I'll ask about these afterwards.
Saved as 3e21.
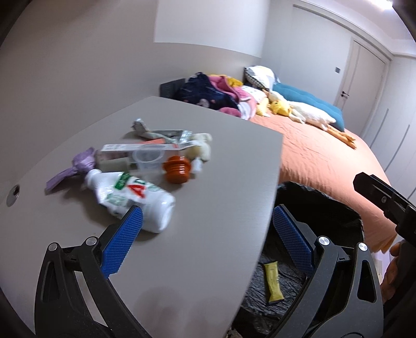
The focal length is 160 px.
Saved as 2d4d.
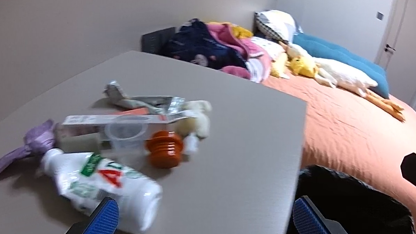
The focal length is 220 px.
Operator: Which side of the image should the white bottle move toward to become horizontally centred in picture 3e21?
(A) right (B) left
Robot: (A) right
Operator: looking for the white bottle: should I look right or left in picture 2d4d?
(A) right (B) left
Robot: (B) left
